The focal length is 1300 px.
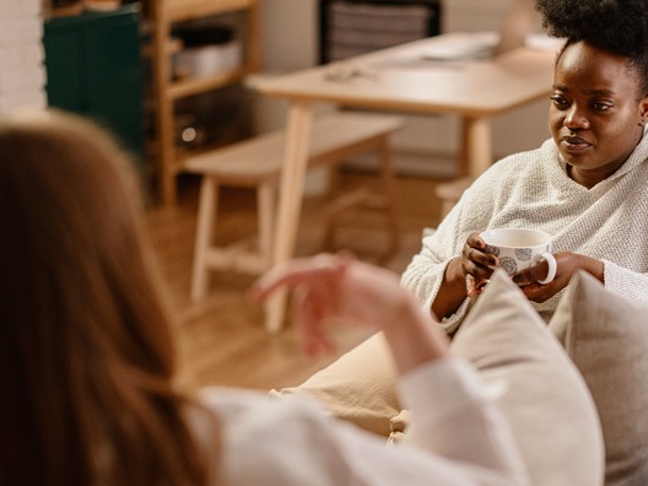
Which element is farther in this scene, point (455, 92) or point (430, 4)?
point (430, 4)

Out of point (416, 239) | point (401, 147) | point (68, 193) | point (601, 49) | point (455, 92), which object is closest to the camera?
point (68, 193)

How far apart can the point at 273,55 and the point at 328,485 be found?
16.6ft

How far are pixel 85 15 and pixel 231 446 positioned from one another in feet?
12.9

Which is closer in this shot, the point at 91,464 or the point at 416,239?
the point at 91,464

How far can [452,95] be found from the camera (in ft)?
12.0

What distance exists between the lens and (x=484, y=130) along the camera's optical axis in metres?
3.67

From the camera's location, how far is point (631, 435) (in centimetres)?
142

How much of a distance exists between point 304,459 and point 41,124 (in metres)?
0.33

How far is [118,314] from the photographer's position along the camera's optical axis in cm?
98

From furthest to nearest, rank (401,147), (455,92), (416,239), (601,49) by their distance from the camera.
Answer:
1. (401,147)
2. (416,239)
3. (455,92)
4. (601,49)

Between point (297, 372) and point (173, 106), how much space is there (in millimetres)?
2555

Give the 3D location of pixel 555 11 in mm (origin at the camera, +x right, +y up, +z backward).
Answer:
(366, 366, -2050)

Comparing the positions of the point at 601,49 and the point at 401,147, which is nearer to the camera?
the point at 601,49

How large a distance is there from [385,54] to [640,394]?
3079 mm

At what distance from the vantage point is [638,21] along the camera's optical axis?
200 cm

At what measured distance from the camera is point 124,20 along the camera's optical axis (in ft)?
16.2

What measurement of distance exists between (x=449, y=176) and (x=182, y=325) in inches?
85.7

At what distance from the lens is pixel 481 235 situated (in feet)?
6.13

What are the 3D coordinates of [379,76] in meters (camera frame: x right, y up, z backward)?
(0.17, 0.51, -3.96)

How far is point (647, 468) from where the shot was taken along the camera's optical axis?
143cm

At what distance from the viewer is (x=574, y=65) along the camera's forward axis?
2017 millimetres

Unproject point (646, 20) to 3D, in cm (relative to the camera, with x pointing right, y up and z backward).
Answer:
(50, 35, -201)
